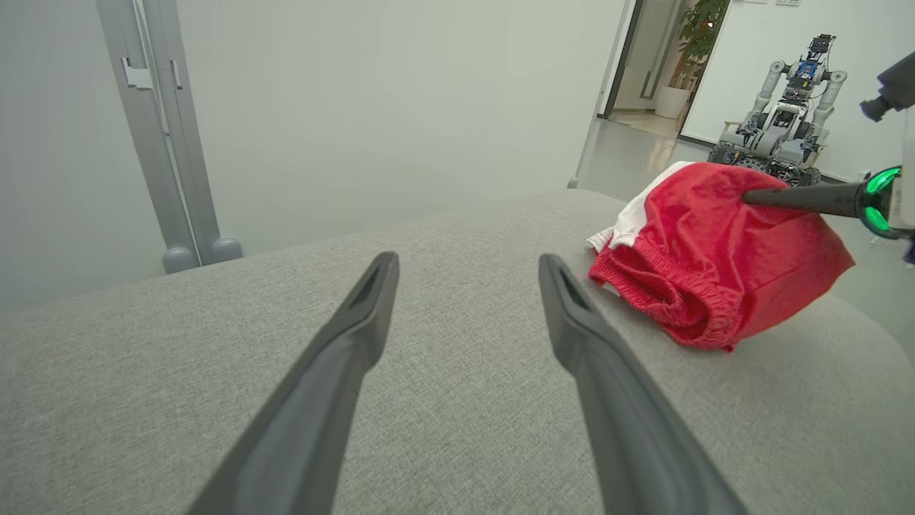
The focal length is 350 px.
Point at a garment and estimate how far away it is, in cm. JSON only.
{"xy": [707, 258], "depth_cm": 27.7}
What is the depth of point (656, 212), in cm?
31.9
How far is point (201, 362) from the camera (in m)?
0.202
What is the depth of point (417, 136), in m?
0.696
